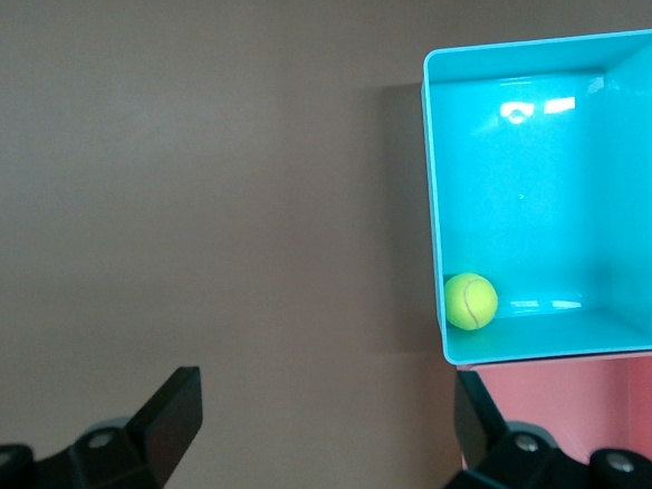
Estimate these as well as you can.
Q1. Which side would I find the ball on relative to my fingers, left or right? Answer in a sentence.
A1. Relative to my fingers, the ball is on my right.

